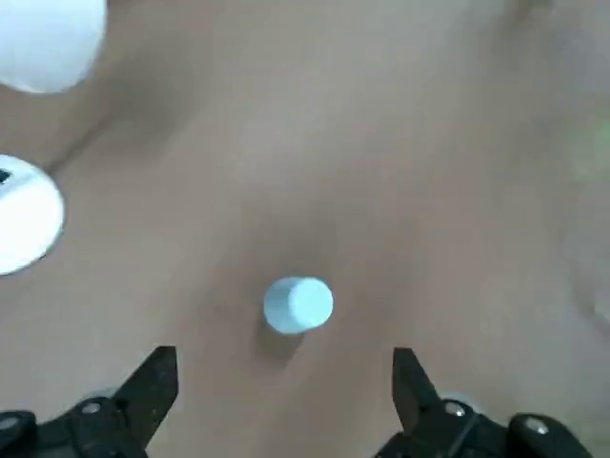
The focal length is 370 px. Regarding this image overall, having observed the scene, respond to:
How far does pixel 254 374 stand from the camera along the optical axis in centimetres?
47.2

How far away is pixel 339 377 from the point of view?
1.679 feet

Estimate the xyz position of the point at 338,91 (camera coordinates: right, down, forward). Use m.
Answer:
(0.055, -0.244, 0.630)

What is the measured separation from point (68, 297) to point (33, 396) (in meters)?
0.105

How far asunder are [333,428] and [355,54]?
2.001 feet

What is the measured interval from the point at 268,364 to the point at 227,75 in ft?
1.387

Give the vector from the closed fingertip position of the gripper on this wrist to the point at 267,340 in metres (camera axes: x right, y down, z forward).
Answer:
(-0.044, 0.089, 0.332)

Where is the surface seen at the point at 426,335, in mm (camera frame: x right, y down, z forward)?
(188, 158, 577)

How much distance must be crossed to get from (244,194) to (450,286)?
370 mm

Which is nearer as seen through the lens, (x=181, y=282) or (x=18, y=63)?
(x=18, y=63)

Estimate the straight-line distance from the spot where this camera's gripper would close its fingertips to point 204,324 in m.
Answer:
0.337

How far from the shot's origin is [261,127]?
1.835 ft

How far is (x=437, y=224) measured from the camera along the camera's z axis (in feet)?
2.093

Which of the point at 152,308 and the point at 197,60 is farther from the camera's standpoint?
the point at 197,60

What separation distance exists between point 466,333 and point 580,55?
831mm

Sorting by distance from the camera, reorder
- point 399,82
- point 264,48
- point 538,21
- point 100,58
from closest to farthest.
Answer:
point 100,58
point 264,48
point 399,82
point 538,21

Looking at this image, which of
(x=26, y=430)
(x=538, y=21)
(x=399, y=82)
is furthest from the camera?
(x=538, y=21)

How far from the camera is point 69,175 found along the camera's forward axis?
448 millimetres

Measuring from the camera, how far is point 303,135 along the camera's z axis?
1.913 feet

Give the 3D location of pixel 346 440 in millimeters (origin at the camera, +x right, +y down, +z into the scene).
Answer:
(53, 277, 494)

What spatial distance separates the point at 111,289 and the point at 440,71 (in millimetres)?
702

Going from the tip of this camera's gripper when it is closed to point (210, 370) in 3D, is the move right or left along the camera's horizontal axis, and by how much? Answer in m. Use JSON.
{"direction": "left", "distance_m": 0.111}

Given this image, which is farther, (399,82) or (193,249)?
(399,82)

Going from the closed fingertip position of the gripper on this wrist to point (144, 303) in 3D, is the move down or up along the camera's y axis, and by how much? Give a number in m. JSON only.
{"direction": "down", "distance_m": 0.033}

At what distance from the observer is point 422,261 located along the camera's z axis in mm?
608

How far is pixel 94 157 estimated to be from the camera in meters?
0.464

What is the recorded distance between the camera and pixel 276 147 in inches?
22.08
